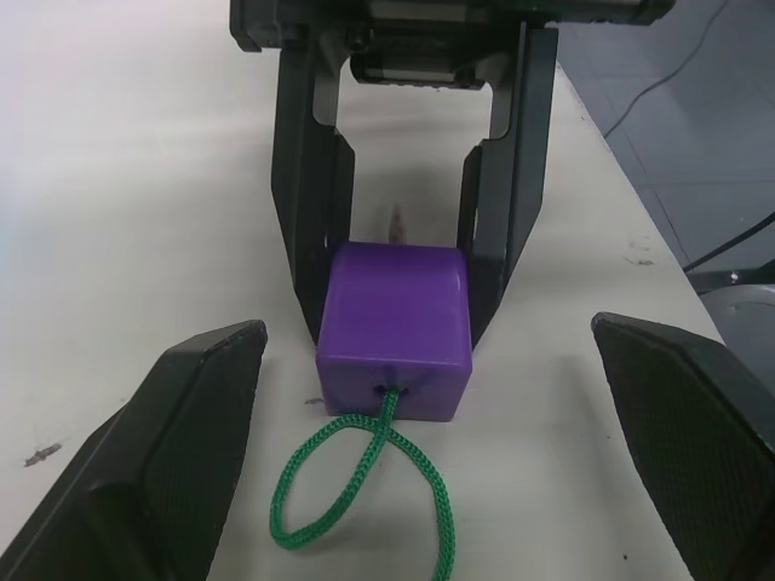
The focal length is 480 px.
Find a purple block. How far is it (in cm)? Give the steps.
Pixel: (394, 329)
Opposite edges: (321, 327), (469, 336)
Size in the image = √((469 − 321)² + (336 − 327)²) = 148 px
Physical size ≈ 2.9 cm
Depth = focal length × physical size ÷ size in the image = 480 × 2.9 ÷ 148 = 9.4 cm
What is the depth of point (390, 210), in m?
0.144
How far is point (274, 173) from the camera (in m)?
0.106
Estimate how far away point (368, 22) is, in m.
0.103
